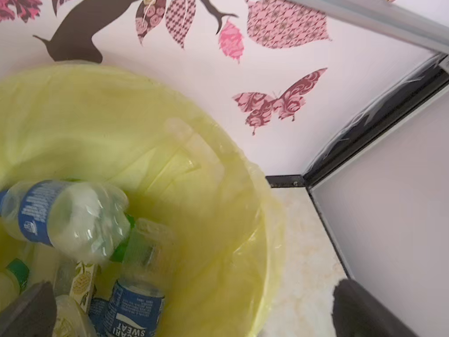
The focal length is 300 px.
The along-axis distance from the fingertips to the yellow bag located at (85, 122) works out to 0.24 m.
From the hand's current position, the blue-labelled bottle located at (70, 215) is to the left.
With respect to the fingers, the yellow bag located at (85, 122) is located on the left.
